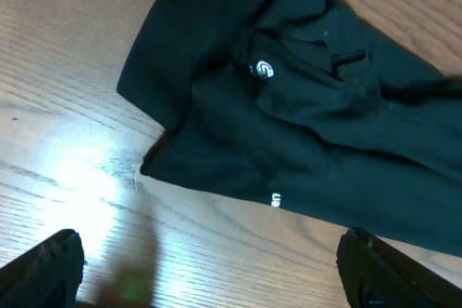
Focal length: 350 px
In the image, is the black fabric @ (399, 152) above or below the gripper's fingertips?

In the image, the black fabric @ (399, 152) is above the gripper's fingertips.

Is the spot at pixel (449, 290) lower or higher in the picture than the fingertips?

In the picture, the spot at pixel (449, 290) appears lower than the fingertips.

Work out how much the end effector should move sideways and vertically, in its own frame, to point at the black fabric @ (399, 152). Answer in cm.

It's 21.4 centimeters to the right and 13.4 centimeters down in the gripper's frame.

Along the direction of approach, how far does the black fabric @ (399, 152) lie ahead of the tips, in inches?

Estimated 10.7 inches.

